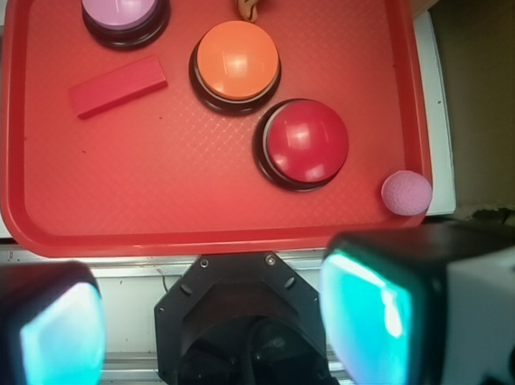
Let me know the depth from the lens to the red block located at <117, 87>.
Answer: Roughly 11.3 inches
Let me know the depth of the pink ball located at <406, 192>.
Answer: Roughly 10.1 inches
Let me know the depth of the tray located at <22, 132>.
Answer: Roughly 11.3 inches
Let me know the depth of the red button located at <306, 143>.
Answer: Roughly 10.3 inches
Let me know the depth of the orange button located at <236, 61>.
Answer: Roughly 10.6 inches
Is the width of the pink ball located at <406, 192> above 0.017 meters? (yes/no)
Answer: Yes
